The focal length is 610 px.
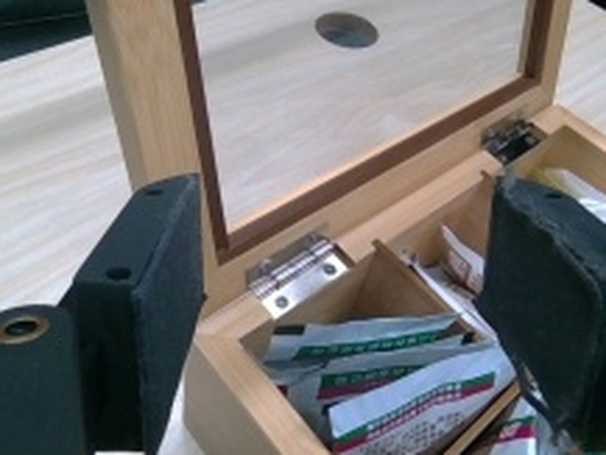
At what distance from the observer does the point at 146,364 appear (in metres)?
0.074

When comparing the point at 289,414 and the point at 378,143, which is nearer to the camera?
the point at 289,414

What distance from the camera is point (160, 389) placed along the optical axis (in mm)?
81

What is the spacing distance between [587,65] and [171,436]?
0.419 m

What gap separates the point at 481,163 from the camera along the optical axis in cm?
27.3

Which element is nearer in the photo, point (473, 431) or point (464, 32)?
point (473, 431)

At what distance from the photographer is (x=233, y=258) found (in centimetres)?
20.1

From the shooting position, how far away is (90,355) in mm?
71

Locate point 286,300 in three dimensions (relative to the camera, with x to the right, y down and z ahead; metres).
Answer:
(-0.006, 0.025, 0.213)

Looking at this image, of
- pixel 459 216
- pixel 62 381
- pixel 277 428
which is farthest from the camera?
pixel 459 216

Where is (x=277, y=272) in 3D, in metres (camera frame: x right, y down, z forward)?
(-0.009, 0.016, 0.217)

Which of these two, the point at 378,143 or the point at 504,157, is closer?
the point at 378,143

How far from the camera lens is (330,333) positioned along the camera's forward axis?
192 millimetres

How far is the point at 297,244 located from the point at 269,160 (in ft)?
0.114

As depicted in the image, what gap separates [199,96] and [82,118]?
22.2 cm

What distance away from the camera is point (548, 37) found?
0.281 metres

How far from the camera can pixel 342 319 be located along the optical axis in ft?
0.808

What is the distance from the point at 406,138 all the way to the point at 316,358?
4.00 inches

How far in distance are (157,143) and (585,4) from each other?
51.9cm

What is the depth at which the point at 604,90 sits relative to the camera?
457mm

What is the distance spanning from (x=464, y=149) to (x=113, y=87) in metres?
0.168

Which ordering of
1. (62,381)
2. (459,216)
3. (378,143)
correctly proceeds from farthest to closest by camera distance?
(459,216), (378,143), (62,381)

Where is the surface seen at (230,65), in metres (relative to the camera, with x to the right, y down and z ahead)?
(-0.021, -0.047, 0.175)
